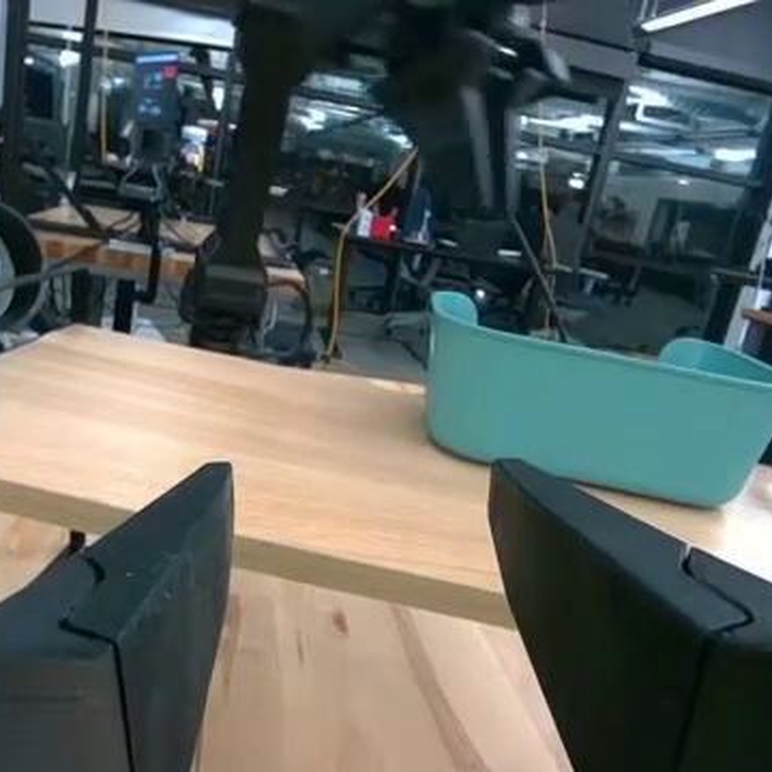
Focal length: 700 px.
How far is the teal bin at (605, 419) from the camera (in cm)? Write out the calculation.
Real span ~ 14.5 cm
Opposite edges: (428, 368), (770, 437)
Span in the image = sqrt((770 - 428)**2 + (437 - 368)**2) = 349 px
Distance = focal length * real span / span in the image = 700 * 14.5 / 349 = 29.1 cm
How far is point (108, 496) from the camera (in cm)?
22.8
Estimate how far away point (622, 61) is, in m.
4.238
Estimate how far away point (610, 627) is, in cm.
7.4
